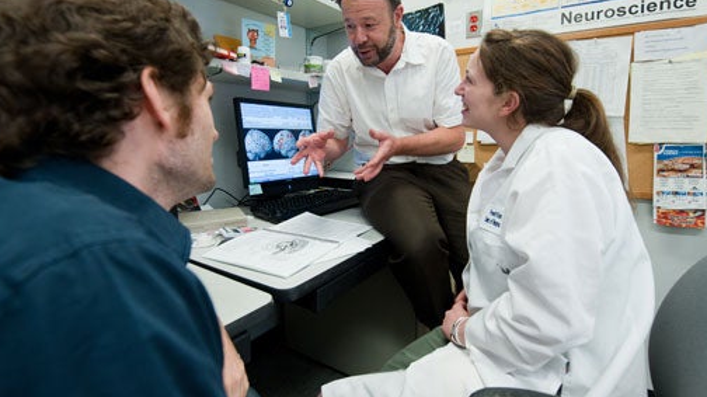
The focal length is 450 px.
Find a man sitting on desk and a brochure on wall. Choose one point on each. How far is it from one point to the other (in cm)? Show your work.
Man sitting on desk: at (399, 139), depth ≈ 136.4 cm
Brochure on wall: at (682, 185), depth ≈ 142.6 cm
Gap in the image plane ≈ 91.1 cm
Depth gap = 142.6 - 136.4 = 6.2 cm
Straight-line distance = √(gap in the image plane² + depth gap²) = √(91.1² + 6.2²) = 91.3 cm
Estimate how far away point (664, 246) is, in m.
1.490
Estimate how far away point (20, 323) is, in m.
0.475
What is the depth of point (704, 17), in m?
1.392
